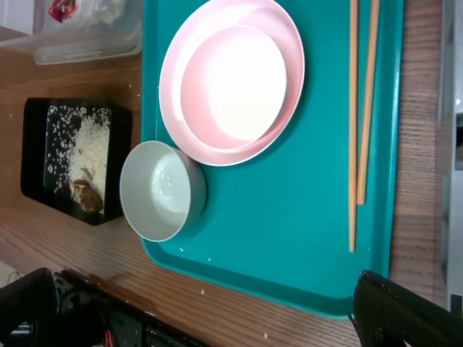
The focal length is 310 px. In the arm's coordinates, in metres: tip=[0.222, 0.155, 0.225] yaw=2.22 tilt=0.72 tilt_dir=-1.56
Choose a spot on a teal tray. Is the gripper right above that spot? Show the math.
Teal tray: pixel (265, 249)
Where the gripper would land: (352, 206)
Error right in the image ≈ -0.086 m
Error up in the image ≈ -0.054 m
Image right, in the arm's axes = (cos(yaw), sin(yaw)) = (cos(2.22), sin(2.22)) = (-0.605, 0.797)
Image up, in the arm's axes = (-sin(yaw), cos(yaw)) = (-0.797, -0.605)
Move = error right × image right + error up × image up = -0.086 × (-0.605, 0.797) + (-0.054) × (-0.797, -0.605) = (0.095, -0.036) m
Goal = tip + move = (0.222, 0.155) + (0.095, -0.036) = (0.317, 0.119) m
Distance to move = √(0.095² + (-0.036)²) = 0.102 m
Lined up (within 0.02 m)? 0.102 ≥ 0.02, so no
